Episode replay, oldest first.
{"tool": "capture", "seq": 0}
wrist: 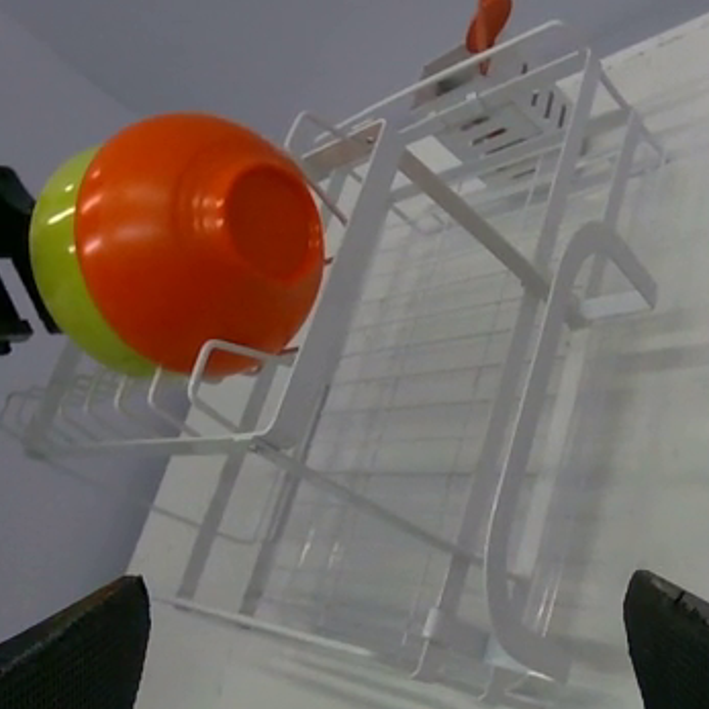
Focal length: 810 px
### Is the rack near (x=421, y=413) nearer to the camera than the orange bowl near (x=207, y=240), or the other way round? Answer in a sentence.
I'd say the orange bowl.

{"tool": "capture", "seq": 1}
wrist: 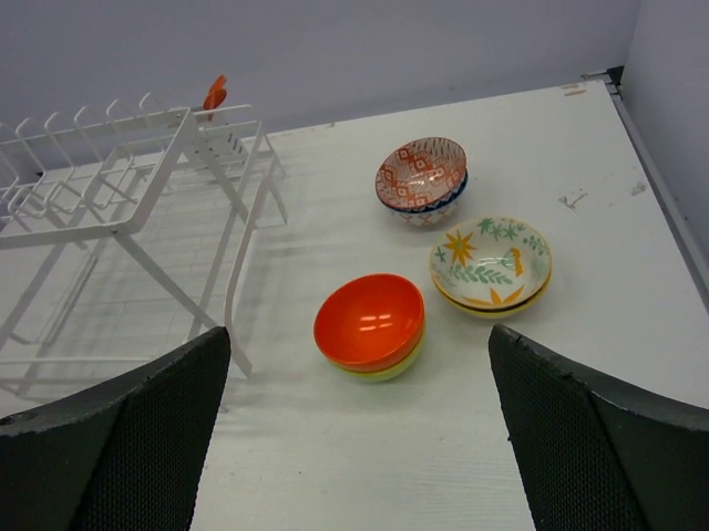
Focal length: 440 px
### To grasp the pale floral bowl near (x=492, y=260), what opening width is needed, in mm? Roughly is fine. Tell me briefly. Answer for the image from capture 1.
Around 120 mm, I'd say.

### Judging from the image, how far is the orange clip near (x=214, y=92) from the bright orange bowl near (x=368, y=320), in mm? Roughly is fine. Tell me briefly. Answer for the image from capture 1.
Roughly 421 mm in a straight line.

